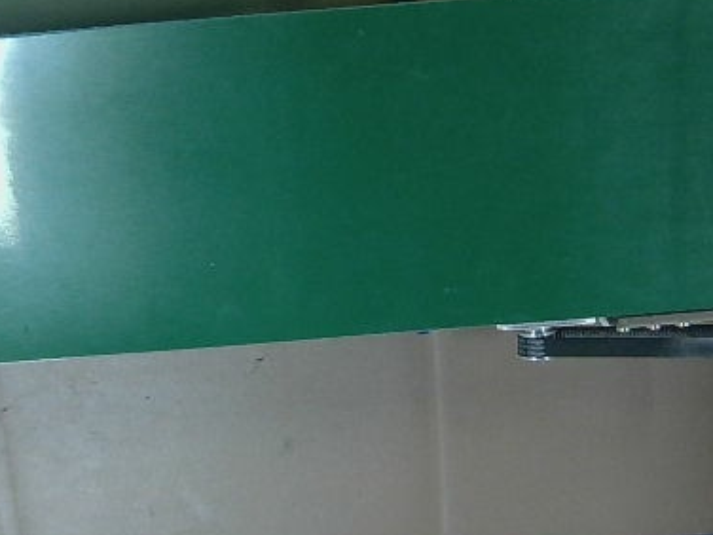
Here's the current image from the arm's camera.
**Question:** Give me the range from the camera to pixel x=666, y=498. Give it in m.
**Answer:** Approximately 0.497 metres.

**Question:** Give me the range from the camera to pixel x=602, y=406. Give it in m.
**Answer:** Approximately 0.488 metres.

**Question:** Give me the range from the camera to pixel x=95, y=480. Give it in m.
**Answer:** Approximately 0.505 metres.

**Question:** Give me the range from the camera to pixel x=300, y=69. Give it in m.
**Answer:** Approximately 0.390 metres.

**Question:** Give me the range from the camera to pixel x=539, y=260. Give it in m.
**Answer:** Approximately 0.402 metres.

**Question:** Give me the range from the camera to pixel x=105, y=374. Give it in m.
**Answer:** Approximately 0.493 metres.

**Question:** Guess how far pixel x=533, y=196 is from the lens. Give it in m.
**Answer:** Approximately 0.397 metres.

